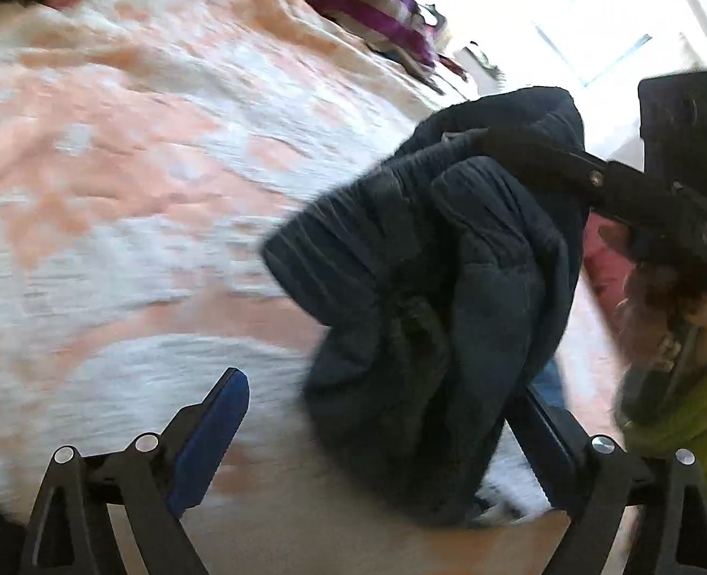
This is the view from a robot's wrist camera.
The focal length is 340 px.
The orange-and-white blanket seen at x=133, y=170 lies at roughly 13.9 cm from the camera.
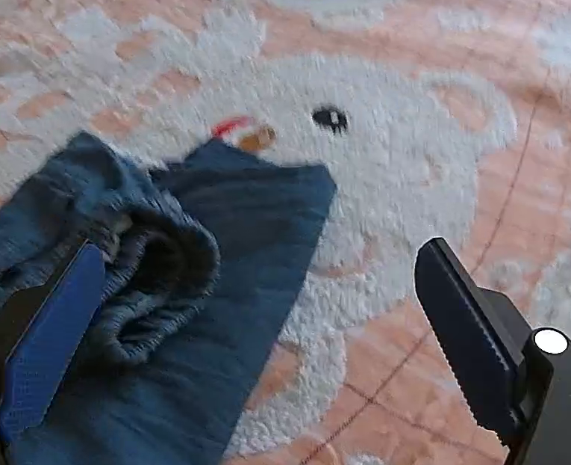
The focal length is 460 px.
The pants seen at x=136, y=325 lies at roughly 20.4 cm from the camera.
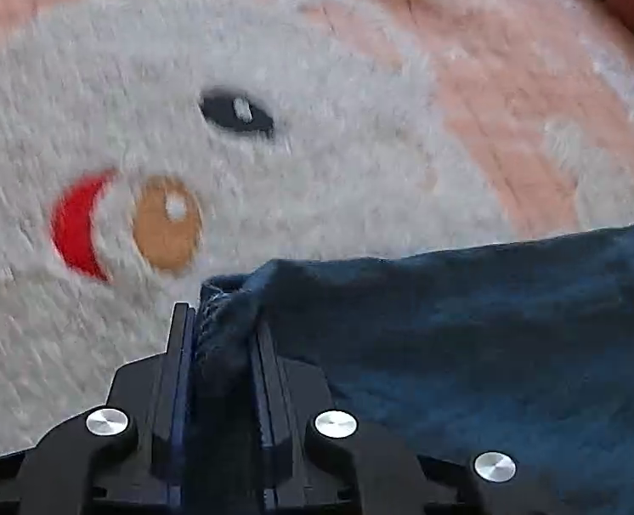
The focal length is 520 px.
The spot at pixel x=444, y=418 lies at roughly 16.4 cm from the camera.
